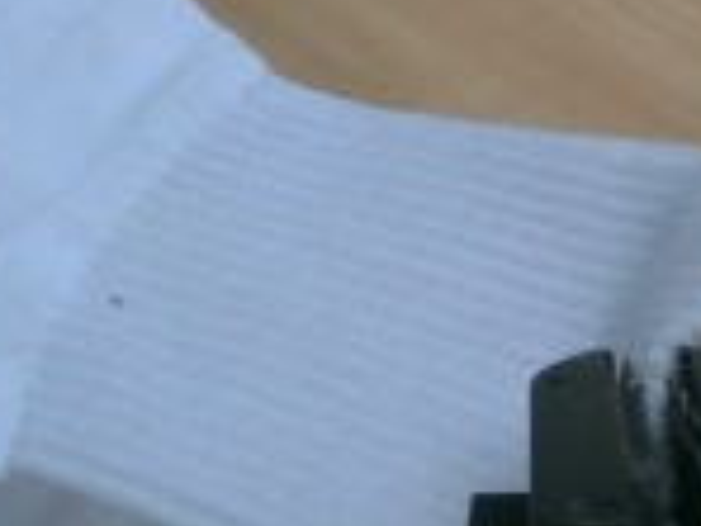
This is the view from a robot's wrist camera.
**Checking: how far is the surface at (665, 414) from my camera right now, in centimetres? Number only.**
9.3

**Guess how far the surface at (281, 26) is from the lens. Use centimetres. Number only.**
26.7

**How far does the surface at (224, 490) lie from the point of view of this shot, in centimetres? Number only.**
12.6

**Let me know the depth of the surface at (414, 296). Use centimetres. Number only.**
14.0

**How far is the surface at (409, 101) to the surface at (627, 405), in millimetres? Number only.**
157

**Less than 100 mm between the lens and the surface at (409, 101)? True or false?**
false

